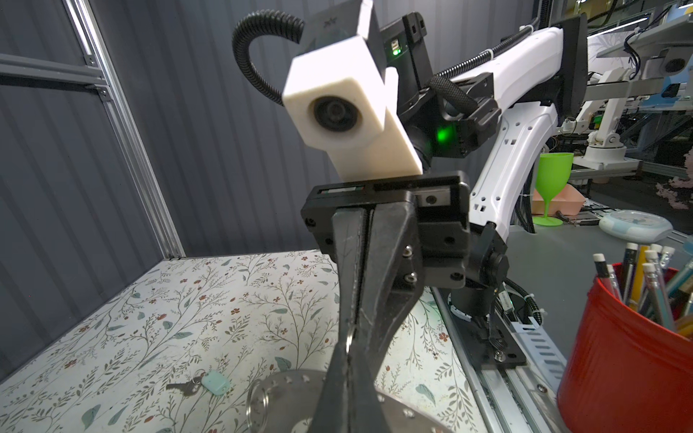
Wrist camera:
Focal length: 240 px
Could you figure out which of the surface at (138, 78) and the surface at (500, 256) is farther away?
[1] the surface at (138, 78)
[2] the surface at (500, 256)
1

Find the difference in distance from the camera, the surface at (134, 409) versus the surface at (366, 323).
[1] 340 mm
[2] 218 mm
2

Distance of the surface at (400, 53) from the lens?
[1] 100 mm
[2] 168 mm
2

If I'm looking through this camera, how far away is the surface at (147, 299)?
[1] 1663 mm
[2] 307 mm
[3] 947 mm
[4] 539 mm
4

